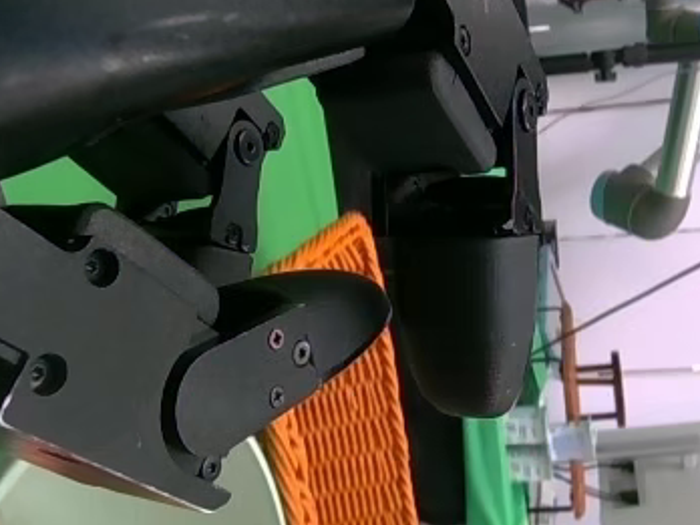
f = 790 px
Question: What's the distance from my viewpoint to the point at (165, 272)?
Answer: 0.098 m

Question: What's the distance from my viewpoint to the point at (491, 79)?
Answer: 0.124 m

Question: What's the distance from my viewpoint to the point at (650, 23)?
Answer: 1.457 m

Question: What's the distance from my viewpoint to the point at (459, 51)?
Answer: 0.114 m

Question: What's the distance from my viewpoint to the point at (680, 107)?
Answer: 1.435 m

Question: What's the distance from my viewpoint to the point at (91, 363)?
Answer: 0.089 m

Question: Could you estimate how far the point at (622, 37) is from the camera?
Answer: 1.667 m

